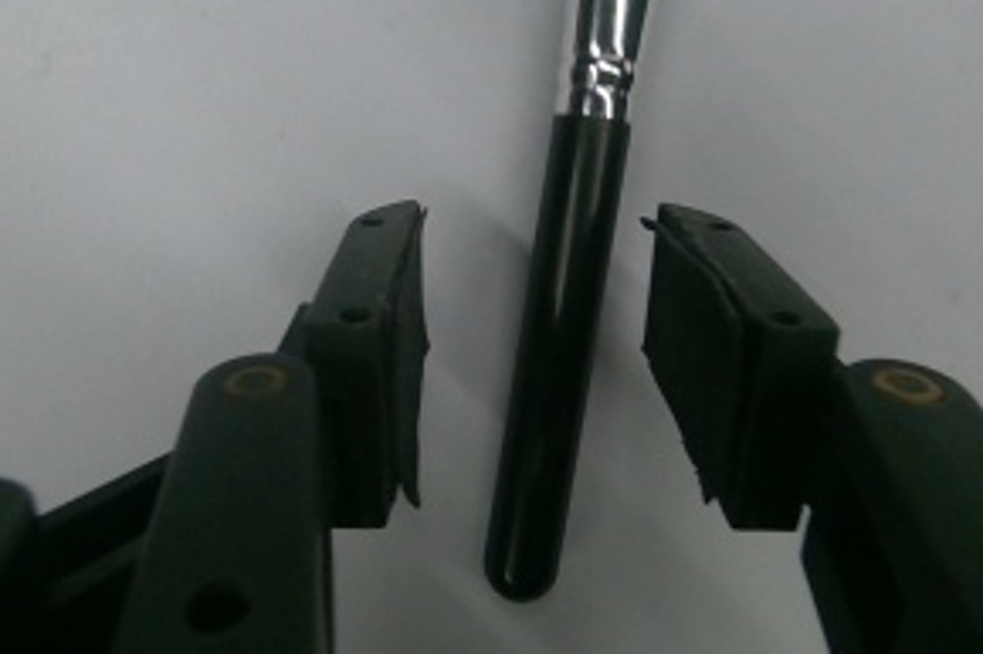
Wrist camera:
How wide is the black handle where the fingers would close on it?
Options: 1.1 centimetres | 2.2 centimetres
1.1 centimetres
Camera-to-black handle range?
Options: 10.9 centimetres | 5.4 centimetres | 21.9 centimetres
10.9 centimetres
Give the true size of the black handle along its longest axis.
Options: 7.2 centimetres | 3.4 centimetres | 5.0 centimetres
7.2 centimetres
